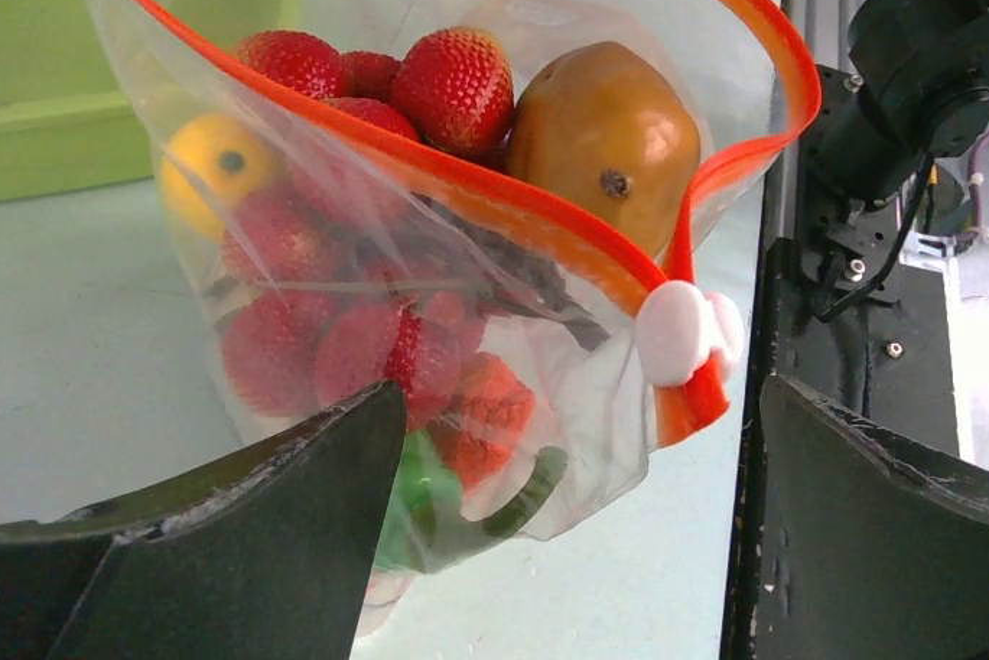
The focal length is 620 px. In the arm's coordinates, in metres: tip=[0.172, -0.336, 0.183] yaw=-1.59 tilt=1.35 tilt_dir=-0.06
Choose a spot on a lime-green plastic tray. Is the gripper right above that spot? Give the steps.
Lime-green plastic tray: at (58, 133)
Where the gripper would land: (523, 517)
Gap right in the picture ≈ -0.222 m
Gap up in the picture ≈ 0.149 m
Picture right, in the arm's axes = (cos(yaw), sin(yaw)) = (cos(-1.59), sin(-1.59)) = (-0.019, -1.000)
Picture up, in the arm's axes = (-sin(yaw), cos(yaw)) = (1.000, -0.019)
Move = gap right * picture right + gap up * picture up = -0.222 * (-0.019, -1.000) + 0.149 * (1.000, -0.019) = (0.153, 0.219) m
Target = tip + move = (0.172, -0.336) + (0.153, 0.219) = (0.325, -0.117) m
Length of the move = sqrt(0.153^2 + 0.219^2) = 0.267 m
Lined up (within 0.02 m)? 0.267 >= 0.02, so no
